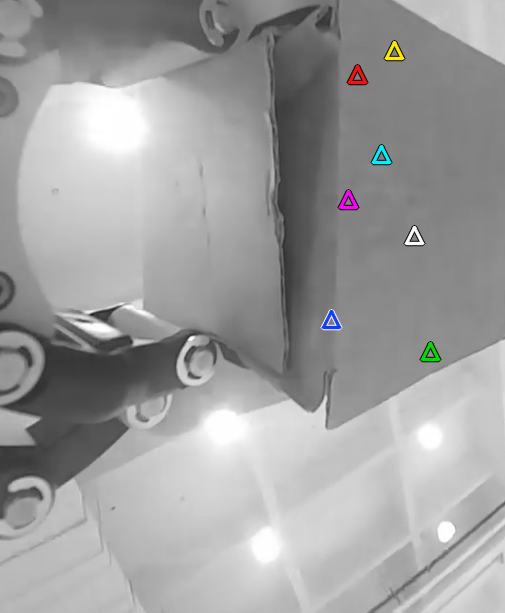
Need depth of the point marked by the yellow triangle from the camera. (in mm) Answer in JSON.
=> {"answer_mm": 80}
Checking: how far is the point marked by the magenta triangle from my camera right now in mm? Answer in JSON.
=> {"answer_mm": 80}
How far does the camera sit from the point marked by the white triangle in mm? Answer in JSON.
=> {"answer_mm": 94}
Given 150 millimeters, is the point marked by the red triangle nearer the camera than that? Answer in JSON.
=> {"answer": true}
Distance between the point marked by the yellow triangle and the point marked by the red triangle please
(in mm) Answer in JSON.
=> {"answer_mm": 13}
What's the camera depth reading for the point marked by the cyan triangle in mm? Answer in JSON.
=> {"answer_mm": 83}
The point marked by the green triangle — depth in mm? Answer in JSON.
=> {"answer_mm": 104}
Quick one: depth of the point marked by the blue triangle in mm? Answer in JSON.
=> {"answer_mm": 84}
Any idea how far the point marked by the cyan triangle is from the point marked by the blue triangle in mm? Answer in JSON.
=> {"answer_mm": 32}
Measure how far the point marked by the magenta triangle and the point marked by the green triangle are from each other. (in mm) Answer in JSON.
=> {"answer_mm": 44}
